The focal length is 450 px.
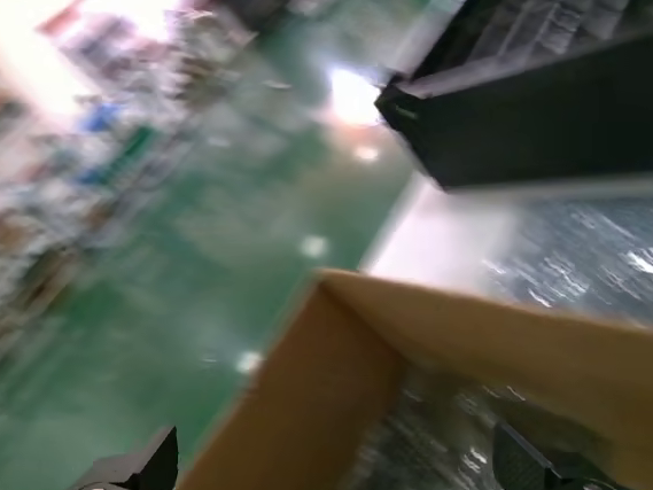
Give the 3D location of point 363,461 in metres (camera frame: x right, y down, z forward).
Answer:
(0.032, 0.190, 0.393)

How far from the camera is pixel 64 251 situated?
5.602 metres

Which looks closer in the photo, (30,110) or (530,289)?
(530,289)

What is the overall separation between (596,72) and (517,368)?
246 millimetres

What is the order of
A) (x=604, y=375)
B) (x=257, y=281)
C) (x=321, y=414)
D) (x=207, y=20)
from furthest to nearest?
(x=207, y=20) → (x=257, y=281) → (x=321, y=414) → (x=604, y=375)

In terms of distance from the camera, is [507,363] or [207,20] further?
[207,20]

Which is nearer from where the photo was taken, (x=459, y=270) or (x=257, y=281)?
(x=459, y=270)

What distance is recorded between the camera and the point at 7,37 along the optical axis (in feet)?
18.260

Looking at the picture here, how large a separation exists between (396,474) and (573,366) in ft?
0.618

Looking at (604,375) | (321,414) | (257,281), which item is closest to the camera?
(604,375)

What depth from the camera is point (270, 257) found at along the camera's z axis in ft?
8.441

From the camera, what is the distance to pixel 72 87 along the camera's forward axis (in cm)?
587.7

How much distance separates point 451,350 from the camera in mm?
334

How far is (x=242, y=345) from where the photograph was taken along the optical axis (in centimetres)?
217.0

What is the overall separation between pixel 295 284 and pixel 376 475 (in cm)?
184.7

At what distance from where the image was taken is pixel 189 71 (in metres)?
4.634

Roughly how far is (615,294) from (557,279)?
44 millimetres

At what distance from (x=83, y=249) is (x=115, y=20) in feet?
9.861

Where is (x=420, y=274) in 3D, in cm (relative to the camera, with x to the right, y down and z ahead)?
(10.8, 3.4, 52.0)

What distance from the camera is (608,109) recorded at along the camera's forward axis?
1.249 ft

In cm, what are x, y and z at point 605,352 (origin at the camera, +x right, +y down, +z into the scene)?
(13.1, 5.1, 21.1)

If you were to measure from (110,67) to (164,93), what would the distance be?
2.383ft

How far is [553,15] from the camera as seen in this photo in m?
0.480
